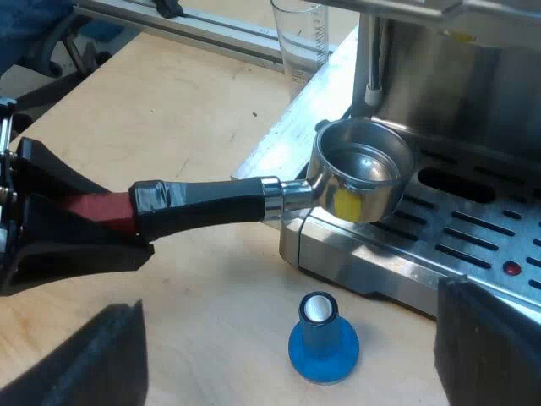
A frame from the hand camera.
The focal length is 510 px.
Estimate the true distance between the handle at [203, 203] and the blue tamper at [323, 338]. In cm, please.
12.1 centimetres.
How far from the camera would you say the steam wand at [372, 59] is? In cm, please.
38.2 centimetres.
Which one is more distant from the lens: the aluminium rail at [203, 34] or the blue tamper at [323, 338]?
The aluminium rail.
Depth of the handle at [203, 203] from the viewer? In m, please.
0.281 metres.
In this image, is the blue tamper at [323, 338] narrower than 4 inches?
Yes.
